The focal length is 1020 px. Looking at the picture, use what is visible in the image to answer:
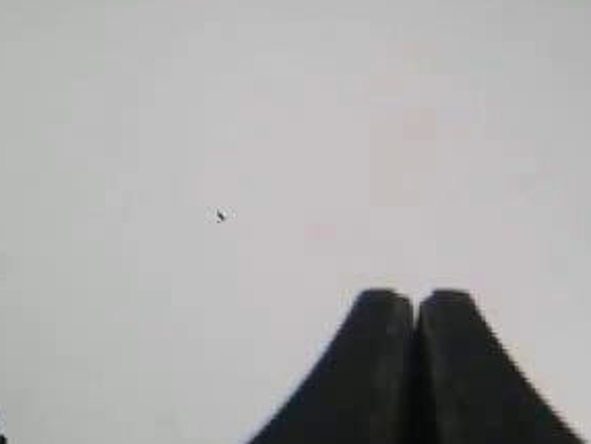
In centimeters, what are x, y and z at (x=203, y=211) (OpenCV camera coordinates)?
(-3.7, -0.4, 41.7)

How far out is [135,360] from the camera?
1.189ft

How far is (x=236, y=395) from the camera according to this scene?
0.345 m

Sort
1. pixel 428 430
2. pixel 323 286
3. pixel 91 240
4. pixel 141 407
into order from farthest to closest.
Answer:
pixel 91 240
pixel 323 286
pixel 141 407
pixel 428 430

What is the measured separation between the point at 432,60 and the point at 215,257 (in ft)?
0.518

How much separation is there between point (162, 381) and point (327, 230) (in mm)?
88

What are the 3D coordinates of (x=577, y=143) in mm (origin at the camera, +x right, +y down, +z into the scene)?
(120, -33, 423)

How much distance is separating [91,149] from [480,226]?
6.96 inches

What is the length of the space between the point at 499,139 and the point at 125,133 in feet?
0.547

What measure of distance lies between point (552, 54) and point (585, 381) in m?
0.197

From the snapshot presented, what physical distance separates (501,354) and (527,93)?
0.375 metres

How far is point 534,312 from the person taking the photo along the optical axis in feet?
1.165

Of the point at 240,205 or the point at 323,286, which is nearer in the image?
the point at 323,286

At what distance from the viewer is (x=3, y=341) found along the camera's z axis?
376 millimetres

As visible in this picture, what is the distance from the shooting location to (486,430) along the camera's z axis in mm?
83

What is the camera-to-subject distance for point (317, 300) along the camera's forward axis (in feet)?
1.221

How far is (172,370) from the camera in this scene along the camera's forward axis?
0.357 metres

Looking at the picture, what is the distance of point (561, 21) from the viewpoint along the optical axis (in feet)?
1.634

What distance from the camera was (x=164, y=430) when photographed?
1.110 ft

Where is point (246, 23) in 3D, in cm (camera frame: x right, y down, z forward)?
(-2.5, -10.3, 52.8)

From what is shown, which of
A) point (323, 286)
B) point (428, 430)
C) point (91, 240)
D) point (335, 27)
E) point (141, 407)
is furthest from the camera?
point (335, 27)

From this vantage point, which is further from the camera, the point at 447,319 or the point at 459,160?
the point at 459,160
